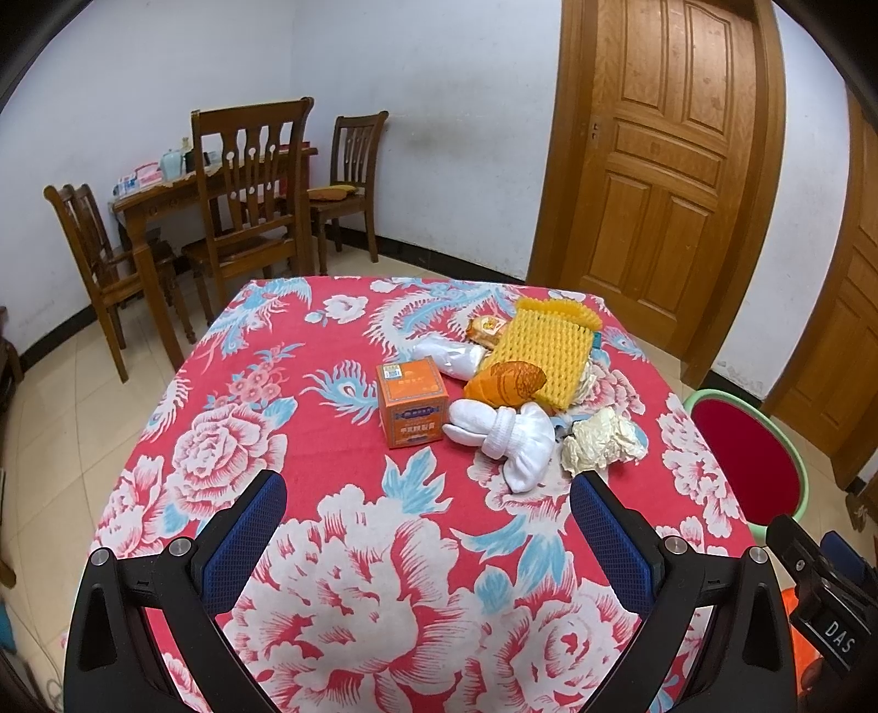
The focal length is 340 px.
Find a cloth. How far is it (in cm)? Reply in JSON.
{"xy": [522, 439], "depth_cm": 22.6}
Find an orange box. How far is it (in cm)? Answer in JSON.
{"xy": [412, 397], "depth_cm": 23.1}
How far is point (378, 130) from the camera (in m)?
1.477
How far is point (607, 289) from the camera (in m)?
1.512
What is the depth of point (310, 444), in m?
0.253
